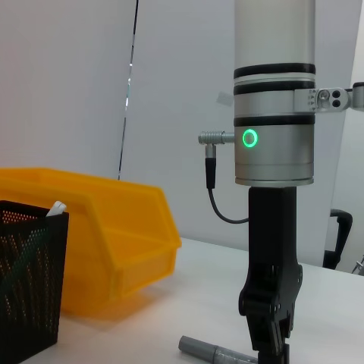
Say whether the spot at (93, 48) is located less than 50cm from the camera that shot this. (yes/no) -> No
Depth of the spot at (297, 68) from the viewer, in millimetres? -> 285mm
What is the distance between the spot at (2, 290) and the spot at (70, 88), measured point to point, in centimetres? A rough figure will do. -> 48cm
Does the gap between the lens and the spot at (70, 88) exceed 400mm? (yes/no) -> Yes
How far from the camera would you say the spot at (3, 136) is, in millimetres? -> 632mm
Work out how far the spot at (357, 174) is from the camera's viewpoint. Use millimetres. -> 2265mm
